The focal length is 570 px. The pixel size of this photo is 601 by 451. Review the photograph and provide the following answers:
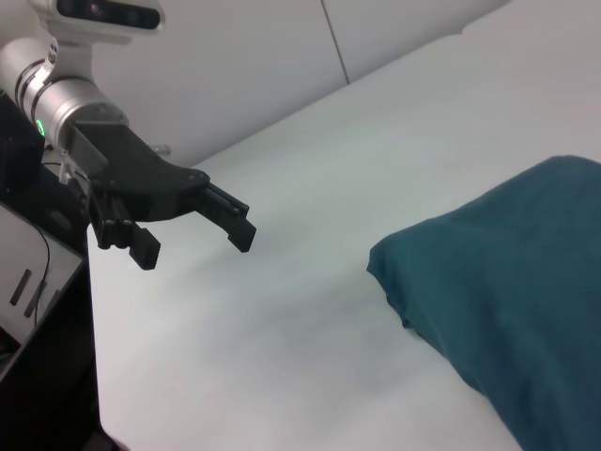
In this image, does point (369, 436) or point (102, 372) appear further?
point (102, 372)

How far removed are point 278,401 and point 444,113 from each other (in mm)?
387

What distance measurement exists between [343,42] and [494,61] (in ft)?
0.67

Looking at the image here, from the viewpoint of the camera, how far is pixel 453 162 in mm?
558

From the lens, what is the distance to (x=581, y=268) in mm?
397

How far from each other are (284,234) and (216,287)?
86 millimetres

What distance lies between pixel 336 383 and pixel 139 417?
163mm

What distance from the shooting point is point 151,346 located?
1.669ft

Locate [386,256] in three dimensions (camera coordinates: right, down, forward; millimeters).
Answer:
(66, 25, 472)

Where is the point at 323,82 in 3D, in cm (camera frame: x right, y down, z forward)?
(2.4, -20.3, 80.1)

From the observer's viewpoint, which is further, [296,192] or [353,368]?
[296,192]

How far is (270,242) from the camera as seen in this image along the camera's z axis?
1.853ft

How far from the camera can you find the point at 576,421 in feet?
1.03

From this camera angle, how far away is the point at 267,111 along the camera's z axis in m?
0.79

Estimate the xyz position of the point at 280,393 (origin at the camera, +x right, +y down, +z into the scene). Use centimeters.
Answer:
(-1.9, 12.0, 41.1)

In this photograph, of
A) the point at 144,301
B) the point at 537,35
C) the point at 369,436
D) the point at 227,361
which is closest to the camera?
the point at 369,436

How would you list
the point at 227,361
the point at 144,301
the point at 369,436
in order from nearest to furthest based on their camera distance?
1. the point at 369,436
2. the point at 227,361
3. the point at 144,301

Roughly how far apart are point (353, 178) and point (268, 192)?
104 mm

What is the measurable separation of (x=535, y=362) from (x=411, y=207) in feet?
0.68

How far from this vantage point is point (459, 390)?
36.2cm

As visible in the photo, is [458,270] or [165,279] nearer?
[458,270]

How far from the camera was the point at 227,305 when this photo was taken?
1.682 feet

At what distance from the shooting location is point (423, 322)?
41.3 centimetres
